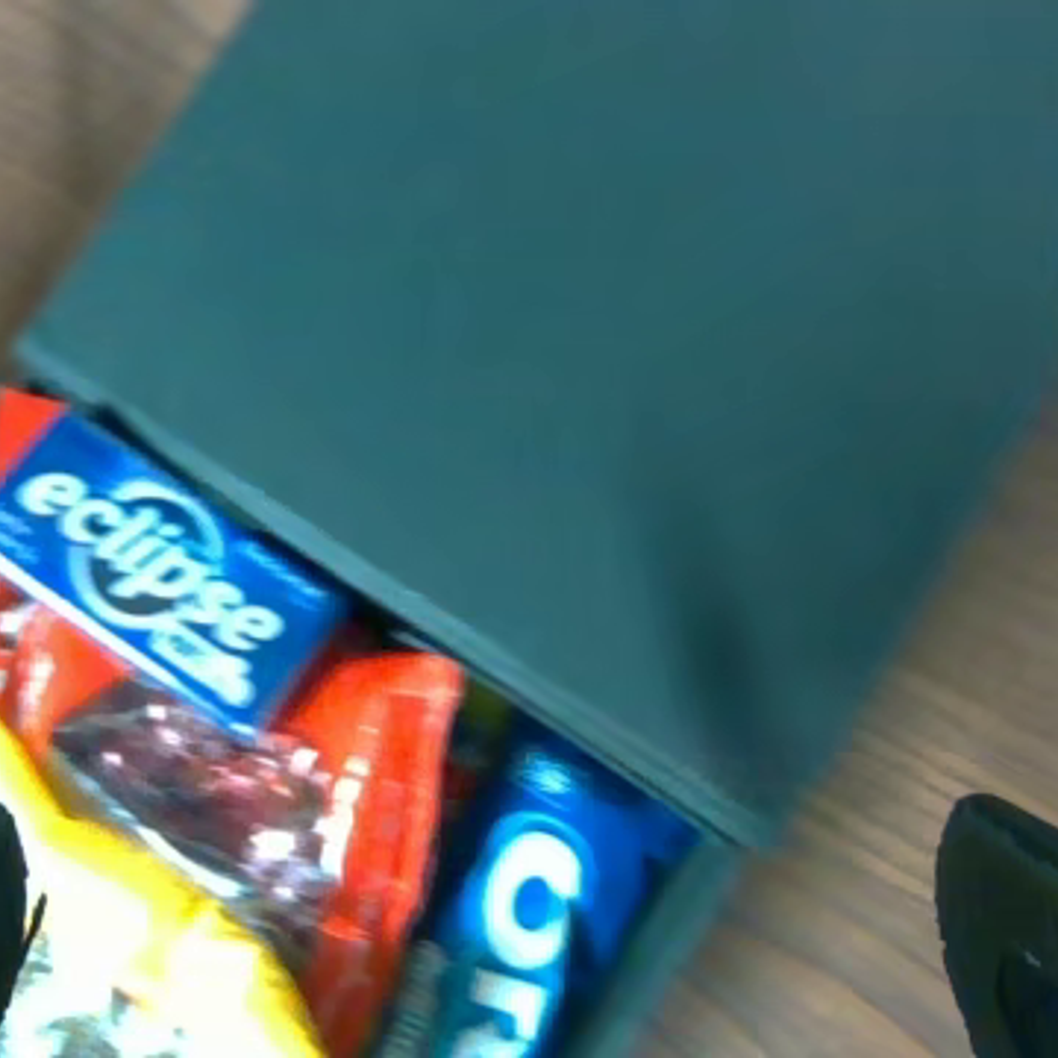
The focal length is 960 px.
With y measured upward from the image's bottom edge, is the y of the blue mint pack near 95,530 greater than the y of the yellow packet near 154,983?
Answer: yes
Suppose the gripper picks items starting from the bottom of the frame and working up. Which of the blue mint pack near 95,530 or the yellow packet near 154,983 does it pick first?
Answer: the yellow packet
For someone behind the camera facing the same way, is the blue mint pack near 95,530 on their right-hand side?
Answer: no
